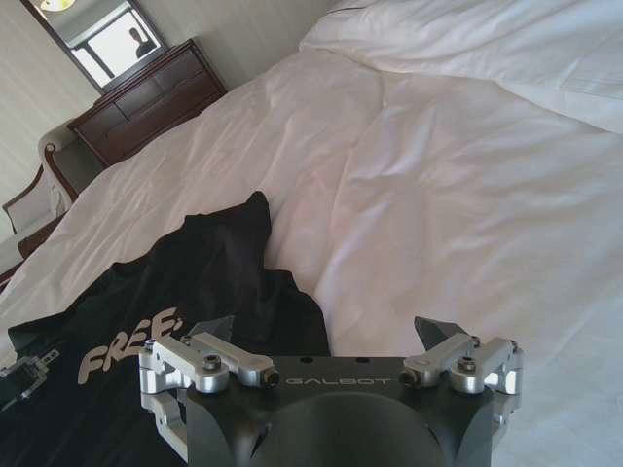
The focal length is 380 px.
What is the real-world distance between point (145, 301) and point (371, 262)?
347mm

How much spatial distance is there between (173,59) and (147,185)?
222.4 centimetres

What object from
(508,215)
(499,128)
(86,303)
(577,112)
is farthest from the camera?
(86,303)

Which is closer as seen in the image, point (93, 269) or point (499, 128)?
point (499, 128)

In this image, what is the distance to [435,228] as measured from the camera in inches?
13.94

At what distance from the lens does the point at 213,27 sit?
10.449 ft

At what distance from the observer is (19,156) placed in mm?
3352

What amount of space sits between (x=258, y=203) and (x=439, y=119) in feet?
0.902

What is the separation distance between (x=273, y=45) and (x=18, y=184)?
263.8cm

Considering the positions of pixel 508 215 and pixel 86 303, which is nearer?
pixel 508 215

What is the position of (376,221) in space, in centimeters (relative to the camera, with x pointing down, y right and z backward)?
(-1.6, 7.3, -40.4)

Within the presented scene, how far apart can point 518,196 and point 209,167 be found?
681 millimetres

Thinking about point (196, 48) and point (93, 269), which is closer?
point (93, 269)

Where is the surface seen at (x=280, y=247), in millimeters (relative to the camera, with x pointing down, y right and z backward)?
(14, -33, -481)

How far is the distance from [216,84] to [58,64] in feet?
4.434

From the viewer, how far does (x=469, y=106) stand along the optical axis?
0.482m

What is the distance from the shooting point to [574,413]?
0.201 meters

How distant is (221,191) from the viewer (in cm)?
70.6

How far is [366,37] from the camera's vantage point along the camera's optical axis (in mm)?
954

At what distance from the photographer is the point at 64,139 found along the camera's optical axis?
9.216ft

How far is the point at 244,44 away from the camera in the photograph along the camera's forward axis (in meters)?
3.288

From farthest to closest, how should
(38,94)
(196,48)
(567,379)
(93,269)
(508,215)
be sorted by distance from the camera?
(38,94)
(196,48)
(93,269)
(508,215)
(567,379)

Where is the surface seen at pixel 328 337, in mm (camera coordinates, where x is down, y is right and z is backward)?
(89, 19, -337)
